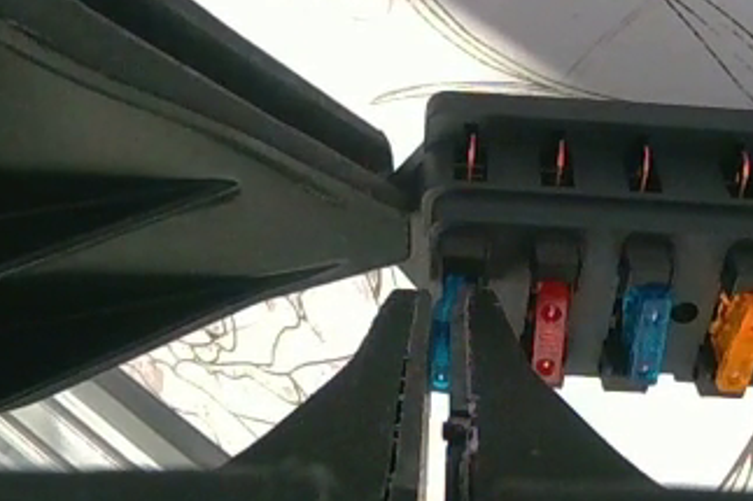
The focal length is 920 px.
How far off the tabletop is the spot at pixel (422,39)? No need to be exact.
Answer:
0.00 m
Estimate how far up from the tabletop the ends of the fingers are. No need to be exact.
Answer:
0.08 m
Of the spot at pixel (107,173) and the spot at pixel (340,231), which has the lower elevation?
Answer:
The spot at pixel (340,231)
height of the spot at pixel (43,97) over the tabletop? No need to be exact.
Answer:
0.11 m
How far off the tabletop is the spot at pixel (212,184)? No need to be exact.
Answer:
0.09 m
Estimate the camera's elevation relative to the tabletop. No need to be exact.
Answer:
0.19 m
